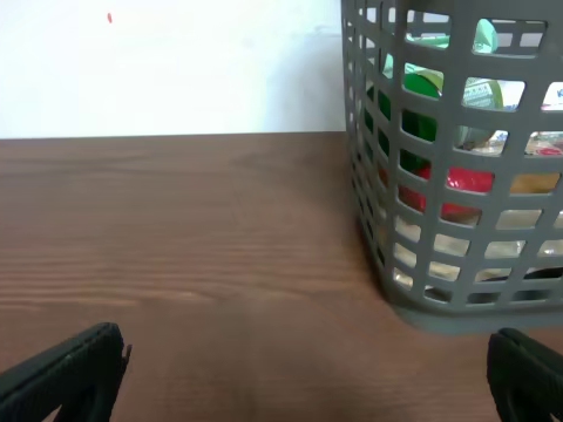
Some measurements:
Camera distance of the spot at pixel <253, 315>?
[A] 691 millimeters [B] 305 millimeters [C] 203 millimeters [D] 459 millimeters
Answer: [B]
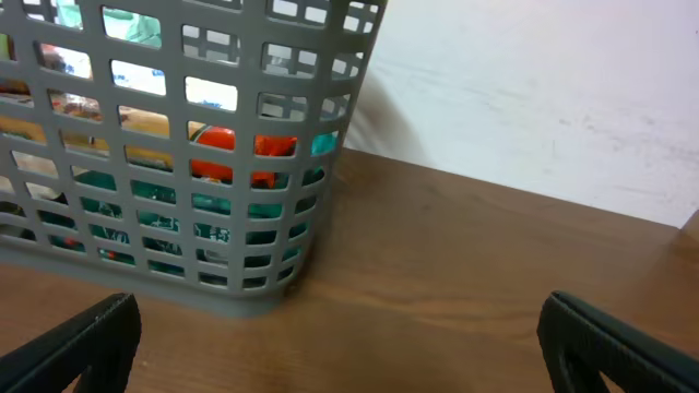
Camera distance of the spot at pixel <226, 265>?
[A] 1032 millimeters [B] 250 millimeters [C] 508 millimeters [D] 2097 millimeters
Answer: [B]
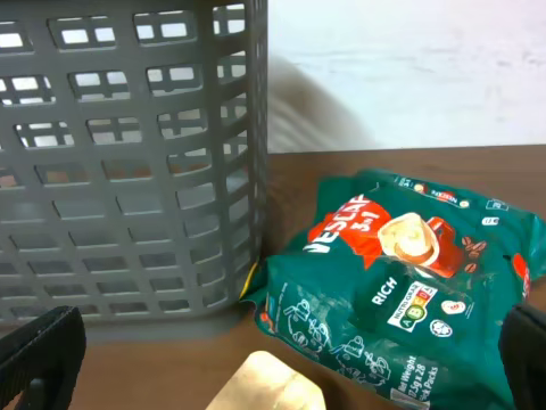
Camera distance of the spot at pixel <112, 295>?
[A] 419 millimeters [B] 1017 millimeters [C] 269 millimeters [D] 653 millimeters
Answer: [C]
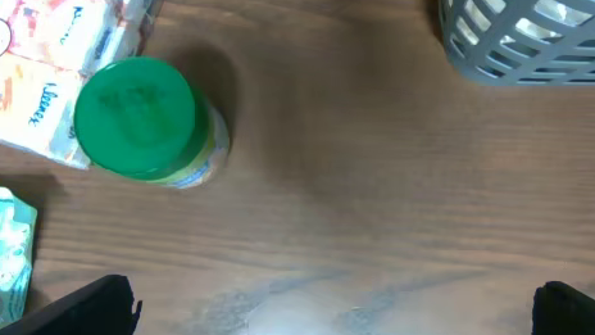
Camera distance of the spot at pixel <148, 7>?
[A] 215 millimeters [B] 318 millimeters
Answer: [B]
